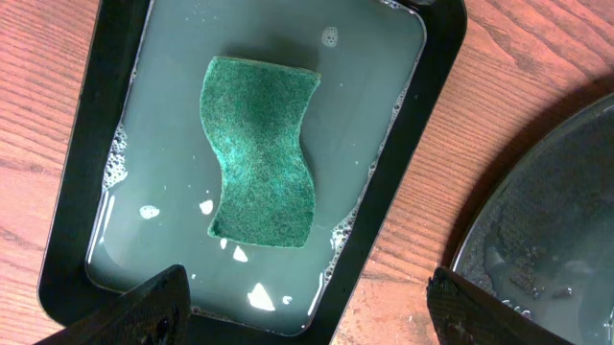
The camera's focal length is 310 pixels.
Left of the end effector or right of it, where's the black tray @ <71, 297>?
left
is the green sponge @ <256, 92> on the gripper's right side
no
Up or down in the image to point at the black tray @ <71, 297>?
down
Quick check: fingertips to the green sponge @ <256, 92>, along the approach axis, how far? (in metres)
0.106
In the gripper's frame of reference, is the green sponge @ <256, 92> up or down from the jaws' axis, and how much? (in metres) Positive means up.
0.036
From the fingertips, how far forward (along the gripper axis) is the black tray @ <71, 297>? (in metres)
0.079
